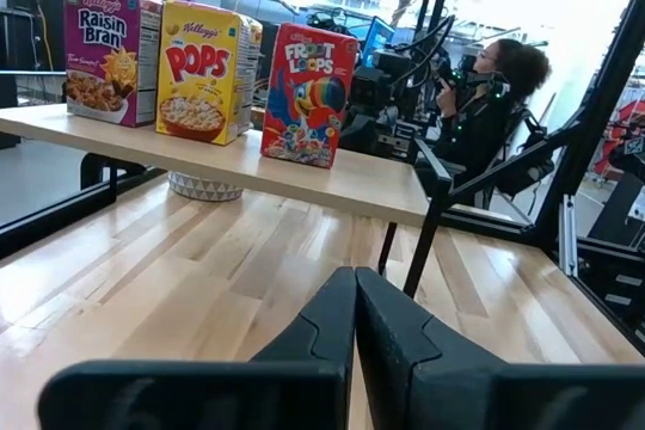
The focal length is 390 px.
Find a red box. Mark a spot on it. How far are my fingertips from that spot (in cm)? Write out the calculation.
Where the fingertips would meet: at (358, 285), depth ~ 11.0 cm
Red box: at (309, 92), depth ~ 37.0 cm
Forward = object depth - fingertip depth = 37.0 - 11.0 = 26.0 cm
Right of the fingertips ~ -2.3 cm
Down from the fingertips ~ -13.9 cm
Distance = sqrt(forward**2 + right**2 + down**2) = sqrt(26.0**2 + (-2.3)**2 + (-13.9)**2) = 29.6 cm
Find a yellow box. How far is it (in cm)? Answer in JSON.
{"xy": [207, 69], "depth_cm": 36.7}
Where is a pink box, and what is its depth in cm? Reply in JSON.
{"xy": [111, 54], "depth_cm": 36.5}
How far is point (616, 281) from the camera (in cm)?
75.9
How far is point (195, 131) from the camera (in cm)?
38.7
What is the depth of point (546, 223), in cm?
73.6
